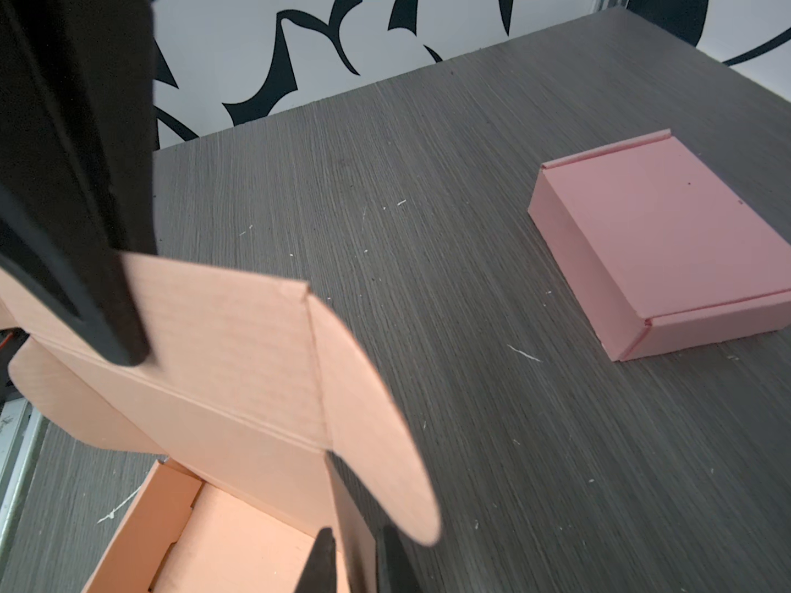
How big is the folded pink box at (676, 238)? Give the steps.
Actual size: about 15.7 cm
Opposite edges: (622, 141), (732, 338)
Apparent size = sqrt((732 - 622)^2 + (338 - 141)^2) = 226 px
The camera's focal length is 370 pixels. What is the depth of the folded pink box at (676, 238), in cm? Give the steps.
Depth = focal length * actual size / apparent size = 370 * 15.7 / 226 = 25.7 cm
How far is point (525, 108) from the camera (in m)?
0.417
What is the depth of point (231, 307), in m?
0.072
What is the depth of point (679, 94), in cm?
38.1
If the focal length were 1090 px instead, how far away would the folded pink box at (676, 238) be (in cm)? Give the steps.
Depth = focal length * actual size / apparent size = 1090 * 15.7 / 226 = 75.7 cm
